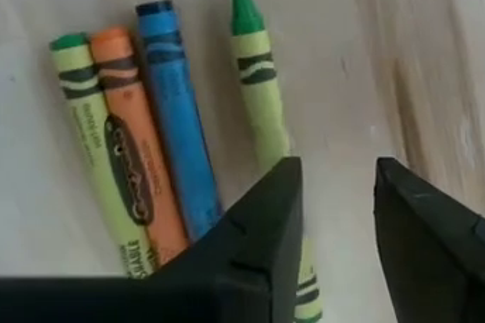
horizontal and vertical gripper correction for the yellow-green crayon at [72, 58] = 6.0 cm to the left, 3.0 cm up
distance from fingertips to the blue crayon at [160, 31] = 5.5 cm
the yellow-green crayon at [72, 58] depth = 9.9 cm
